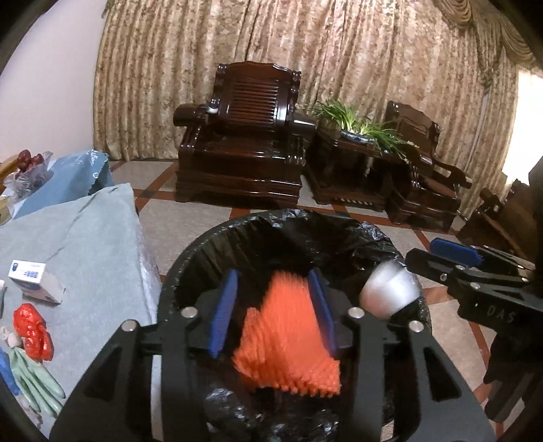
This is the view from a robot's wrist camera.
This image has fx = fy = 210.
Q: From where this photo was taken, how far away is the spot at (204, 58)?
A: approximately 1.38 m
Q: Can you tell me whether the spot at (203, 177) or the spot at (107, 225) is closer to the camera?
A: the spot at (107, 225)
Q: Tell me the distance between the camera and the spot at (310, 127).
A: approximately 1.05 m
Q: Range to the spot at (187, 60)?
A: approximately 1.40 m
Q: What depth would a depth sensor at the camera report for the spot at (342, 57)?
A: approximately 1.36 m
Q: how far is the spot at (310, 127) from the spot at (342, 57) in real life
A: approximately 1.11 m
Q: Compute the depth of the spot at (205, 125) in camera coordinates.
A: approximately 1.22 m
